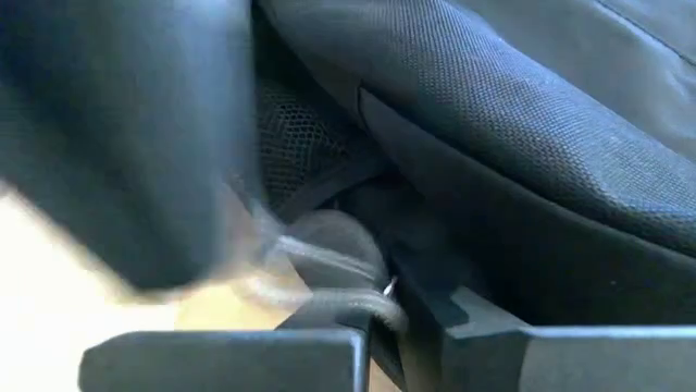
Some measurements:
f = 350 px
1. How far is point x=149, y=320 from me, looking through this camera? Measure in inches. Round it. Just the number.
5
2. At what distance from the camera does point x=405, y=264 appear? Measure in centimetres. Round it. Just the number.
8
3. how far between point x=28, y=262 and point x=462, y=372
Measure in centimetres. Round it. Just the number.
15
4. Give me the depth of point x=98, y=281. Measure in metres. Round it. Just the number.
0.13
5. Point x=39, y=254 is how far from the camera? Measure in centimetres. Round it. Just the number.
13
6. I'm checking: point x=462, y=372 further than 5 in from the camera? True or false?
false
